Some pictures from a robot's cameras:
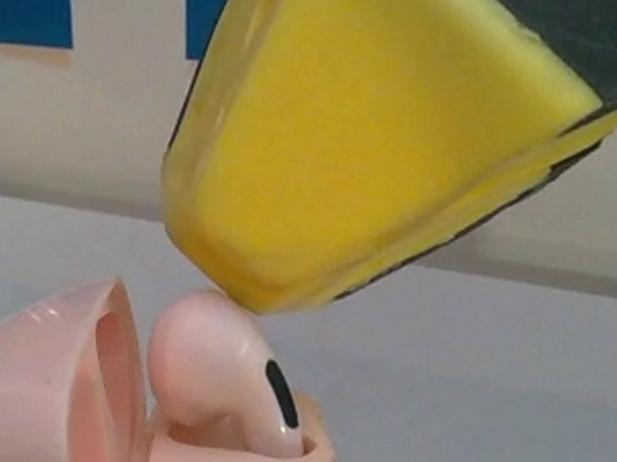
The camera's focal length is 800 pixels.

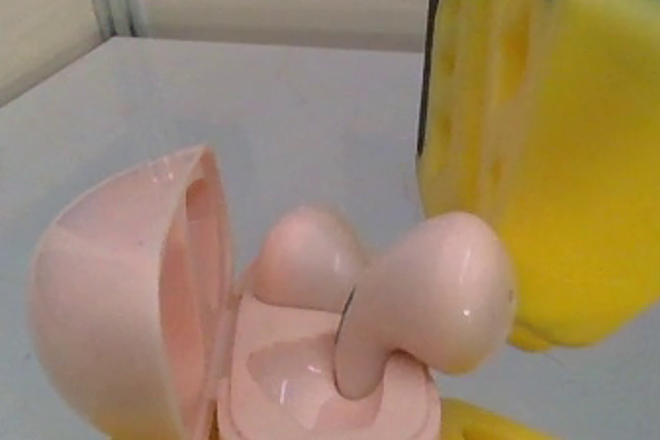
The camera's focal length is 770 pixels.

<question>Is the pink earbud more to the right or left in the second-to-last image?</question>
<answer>Left.</answer>
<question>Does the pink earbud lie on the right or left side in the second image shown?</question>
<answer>Right.</answer>
